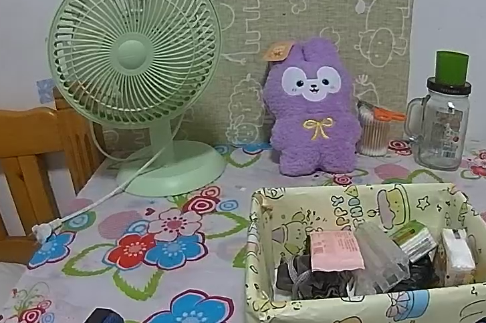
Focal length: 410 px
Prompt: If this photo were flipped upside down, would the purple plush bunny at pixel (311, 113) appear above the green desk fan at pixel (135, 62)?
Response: yes

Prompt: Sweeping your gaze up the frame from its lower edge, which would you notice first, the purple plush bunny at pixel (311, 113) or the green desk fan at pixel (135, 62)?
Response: the purple plush bunny

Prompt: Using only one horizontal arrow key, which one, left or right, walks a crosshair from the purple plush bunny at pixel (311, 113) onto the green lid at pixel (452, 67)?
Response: right

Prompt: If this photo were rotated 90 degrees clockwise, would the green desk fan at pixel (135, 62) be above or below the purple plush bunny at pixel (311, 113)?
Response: above

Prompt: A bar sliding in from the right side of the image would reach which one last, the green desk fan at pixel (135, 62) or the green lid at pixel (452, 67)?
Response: the green desk fan

